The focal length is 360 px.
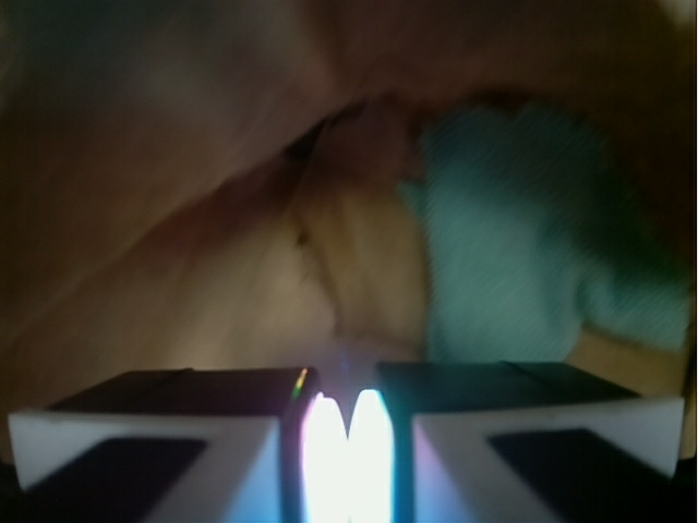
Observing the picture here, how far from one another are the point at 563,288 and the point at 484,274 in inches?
0.83

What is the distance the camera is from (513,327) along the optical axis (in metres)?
0.09

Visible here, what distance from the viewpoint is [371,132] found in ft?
0.35

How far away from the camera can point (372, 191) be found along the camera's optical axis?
112 mm

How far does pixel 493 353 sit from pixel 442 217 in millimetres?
39

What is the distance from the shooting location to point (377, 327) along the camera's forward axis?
10.9 cm

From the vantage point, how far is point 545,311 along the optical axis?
93 millimetres

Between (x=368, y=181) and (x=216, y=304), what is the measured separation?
0.06 m

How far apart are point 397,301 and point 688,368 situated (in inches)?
4.07

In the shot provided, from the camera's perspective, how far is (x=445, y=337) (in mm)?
104

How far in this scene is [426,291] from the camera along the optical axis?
11.0cm

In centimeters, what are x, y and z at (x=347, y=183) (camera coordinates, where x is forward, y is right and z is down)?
(11.1, 0.5, -2.6)

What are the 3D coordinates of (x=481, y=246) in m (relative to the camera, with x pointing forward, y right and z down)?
(0.096, 0.040, -0.005)

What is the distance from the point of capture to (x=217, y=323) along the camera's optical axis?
0.364ft

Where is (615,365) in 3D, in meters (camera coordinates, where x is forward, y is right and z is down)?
(0.108, 0.090, 0.031)

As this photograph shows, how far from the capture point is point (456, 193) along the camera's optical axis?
3.84 inches

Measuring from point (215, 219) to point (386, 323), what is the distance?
0.203 feet

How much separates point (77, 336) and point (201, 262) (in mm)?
41
